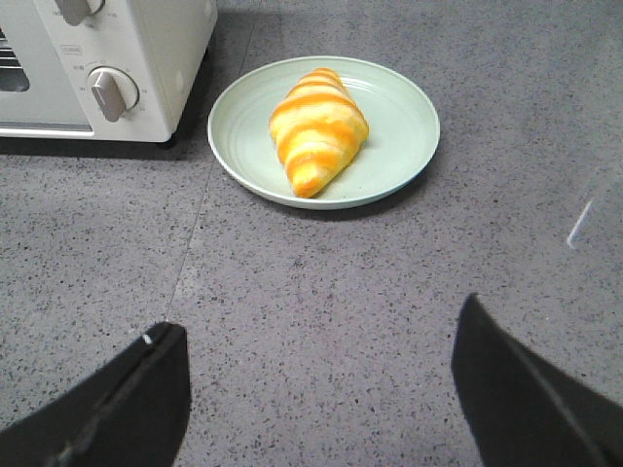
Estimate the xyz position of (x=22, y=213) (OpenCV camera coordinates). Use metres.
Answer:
(-0.225, -0.007, 0.381)

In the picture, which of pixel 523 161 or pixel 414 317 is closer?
pixel 414 317

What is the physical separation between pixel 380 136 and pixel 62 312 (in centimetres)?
28.7

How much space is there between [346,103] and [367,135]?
0.125 feet

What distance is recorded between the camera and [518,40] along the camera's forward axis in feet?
1.779

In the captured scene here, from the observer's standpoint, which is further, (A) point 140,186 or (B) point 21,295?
(A) point 140,186

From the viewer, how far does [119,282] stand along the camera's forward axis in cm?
34.0

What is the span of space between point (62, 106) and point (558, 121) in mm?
429

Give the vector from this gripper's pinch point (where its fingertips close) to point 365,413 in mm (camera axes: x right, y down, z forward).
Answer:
(30, 79, 163)

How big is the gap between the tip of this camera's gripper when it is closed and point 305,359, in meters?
0.193

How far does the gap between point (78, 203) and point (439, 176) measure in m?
0.297

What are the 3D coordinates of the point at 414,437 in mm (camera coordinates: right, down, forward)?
(59, 121, 271)

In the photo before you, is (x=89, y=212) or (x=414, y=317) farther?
(x=89, y=212)

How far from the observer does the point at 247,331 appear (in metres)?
0.314

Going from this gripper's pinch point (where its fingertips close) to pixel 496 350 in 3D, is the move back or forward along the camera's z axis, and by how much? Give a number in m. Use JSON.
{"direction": "back", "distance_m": 0.024}

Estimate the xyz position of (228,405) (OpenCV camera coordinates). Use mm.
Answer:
(-47, 108, 284)

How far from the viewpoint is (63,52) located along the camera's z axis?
33.4cm

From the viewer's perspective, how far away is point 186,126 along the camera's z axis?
451mm

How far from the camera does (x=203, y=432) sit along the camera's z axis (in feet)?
0.901

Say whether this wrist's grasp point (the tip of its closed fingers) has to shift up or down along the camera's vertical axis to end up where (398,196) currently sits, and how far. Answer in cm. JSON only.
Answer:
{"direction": "up", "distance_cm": 5.3}

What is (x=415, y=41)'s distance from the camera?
1.784 feet

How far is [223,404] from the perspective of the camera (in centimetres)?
28.5

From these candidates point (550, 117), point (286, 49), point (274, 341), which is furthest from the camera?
point (286, 49)

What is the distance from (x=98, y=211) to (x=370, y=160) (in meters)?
0.226

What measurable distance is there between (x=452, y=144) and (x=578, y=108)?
0.453 feet

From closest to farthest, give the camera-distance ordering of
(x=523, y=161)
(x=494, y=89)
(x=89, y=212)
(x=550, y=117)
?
1. (x=89, y=212)
2. (x=523, y=161)
3. (x=550, y=117)
4. (x=494, y=89)

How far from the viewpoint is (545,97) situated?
18.59 inches
